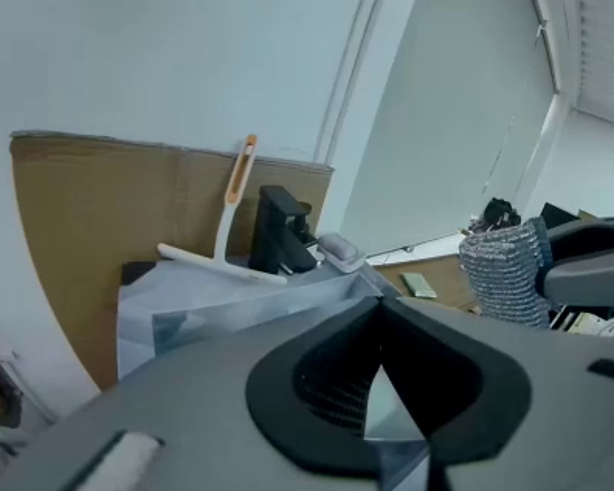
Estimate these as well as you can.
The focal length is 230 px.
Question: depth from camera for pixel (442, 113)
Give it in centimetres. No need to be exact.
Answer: Roughly 90cm from the viewpoint.

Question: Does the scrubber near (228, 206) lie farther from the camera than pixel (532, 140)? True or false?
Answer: False

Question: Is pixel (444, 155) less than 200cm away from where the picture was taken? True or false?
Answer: True

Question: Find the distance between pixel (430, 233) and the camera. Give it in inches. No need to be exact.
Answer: Roughly 60in from the viewpoint.

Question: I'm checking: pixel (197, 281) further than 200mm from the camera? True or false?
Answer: True

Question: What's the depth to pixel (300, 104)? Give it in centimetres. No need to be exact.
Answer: Looks like 42cm.

